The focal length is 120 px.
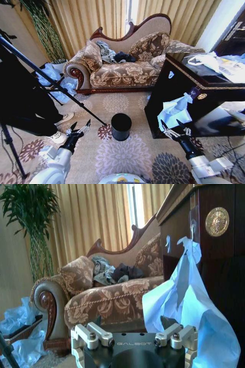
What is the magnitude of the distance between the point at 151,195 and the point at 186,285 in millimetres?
2434

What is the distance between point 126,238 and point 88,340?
2.48 m

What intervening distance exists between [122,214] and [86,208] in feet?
2.50

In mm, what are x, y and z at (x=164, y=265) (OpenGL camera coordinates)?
(224, 53, -682)

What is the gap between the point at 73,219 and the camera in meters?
2.63

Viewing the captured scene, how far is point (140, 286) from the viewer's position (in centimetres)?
107.3

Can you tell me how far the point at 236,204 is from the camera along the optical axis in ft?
0.82

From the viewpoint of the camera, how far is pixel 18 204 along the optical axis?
180.3 centimetres

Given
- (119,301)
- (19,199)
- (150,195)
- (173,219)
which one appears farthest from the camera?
(150,195)

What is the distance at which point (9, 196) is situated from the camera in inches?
70.43

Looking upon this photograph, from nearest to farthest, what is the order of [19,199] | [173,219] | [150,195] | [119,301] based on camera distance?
[173,219] < [119,301] < [19,199] < [150,195]

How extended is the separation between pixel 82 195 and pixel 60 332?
2.15 metres

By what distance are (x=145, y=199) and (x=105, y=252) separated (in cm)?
116.3

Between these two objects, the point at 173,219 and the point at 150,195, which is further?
the point at 150,195

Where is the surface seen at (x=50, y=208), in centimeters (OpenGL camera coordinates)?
(-125.5, 89.4, -210.9)

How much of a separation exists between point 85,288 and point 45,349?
1.901ft

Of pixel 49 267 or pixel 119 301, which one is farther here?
pixel 49 267

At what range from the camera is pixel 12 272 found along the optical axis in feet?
7.61

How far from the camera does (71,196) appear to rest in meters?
2.56

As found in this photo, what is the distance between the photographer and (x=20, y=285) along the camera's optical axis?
2498mm

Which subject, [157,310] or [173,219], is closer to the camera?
[157,310]

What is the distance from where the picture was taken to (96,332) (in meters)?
0.15

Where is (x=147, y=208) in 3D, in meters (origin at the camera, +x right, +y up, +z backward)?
(0.456, 1.033, -2.423)
